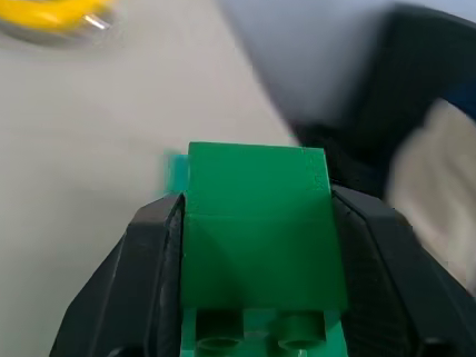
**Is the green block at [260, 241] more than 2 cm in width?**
Yes.

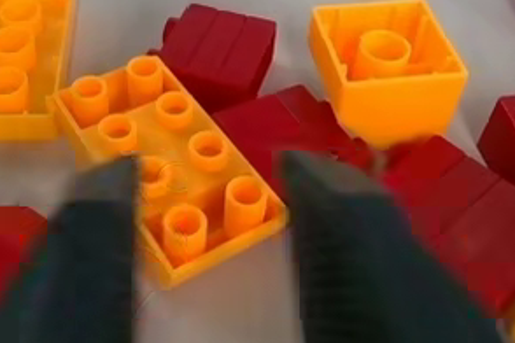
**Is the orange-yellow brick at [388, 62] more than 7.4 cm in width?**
No.

